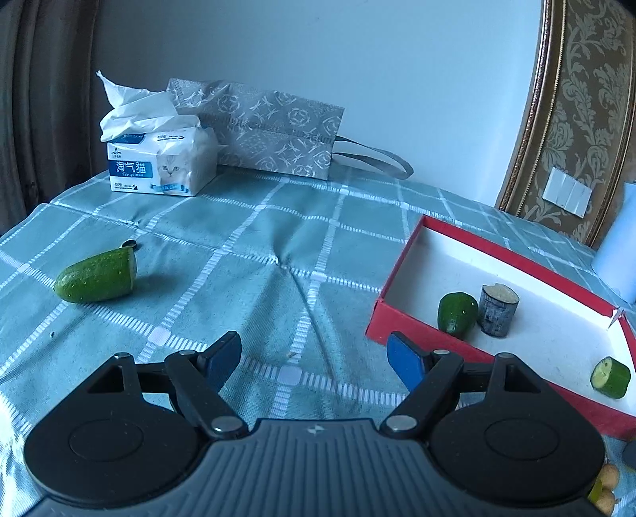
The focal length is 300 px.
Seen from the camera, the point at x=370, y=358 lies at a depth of 18.8 centimeters.
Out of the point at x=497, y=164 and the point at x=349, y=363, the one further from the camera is the point at x=497, y=164.
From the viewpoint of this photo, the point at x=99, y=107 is 67.2 centimeters away.
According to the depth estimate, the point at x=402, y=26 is 49.4 centimeters from the camera.
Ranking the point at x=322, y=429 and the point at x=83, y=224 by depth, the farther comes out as the point at x=83, y=224.
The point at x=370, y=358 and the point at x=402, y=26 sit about 69.7 centimeters from each other.
